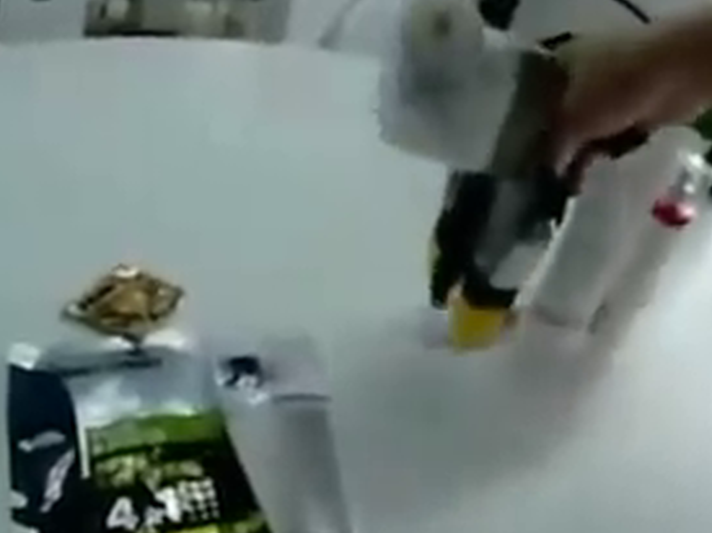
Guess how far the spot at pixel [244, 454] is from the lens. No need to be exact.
around 25 cm
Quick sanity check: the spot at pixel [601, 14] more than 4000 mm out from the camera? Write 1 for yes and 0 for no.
0
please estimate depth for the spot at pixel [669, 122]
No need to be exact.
around 22 cm
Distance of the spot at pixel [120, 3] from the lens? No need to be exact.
around 397 cm
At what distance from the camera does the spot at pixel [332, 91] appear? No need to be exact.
around 87 cm
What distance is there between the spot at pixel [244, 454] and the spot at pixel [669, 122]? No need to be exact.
around 26 cm
